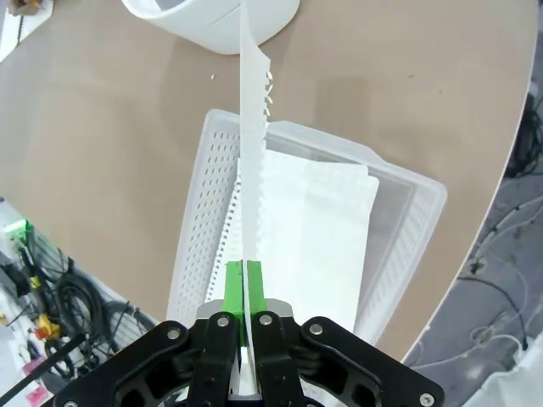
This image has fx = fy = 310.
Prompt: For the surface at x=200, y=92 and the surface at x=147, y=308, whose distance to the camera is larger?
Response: the surface at x=147, y=308

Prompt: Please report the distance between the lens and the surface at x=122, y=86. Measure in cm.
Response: approx. 37.0 centimetres

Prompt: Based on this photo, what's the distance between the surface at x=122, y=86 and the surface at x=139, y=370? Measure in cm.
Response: approx. 40.2 centimetres

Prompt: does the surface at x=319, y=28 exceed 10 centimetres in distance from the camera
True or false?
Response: true

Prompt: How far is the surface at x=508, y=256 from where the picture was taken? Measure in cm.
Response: approx. 99.5 centimetres

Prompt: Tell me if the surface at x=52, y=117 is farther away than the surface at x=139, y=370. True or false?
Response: true

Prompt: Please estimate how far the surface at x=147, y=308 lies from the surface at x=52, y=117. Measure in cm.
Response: approx. 37.3 centimetres

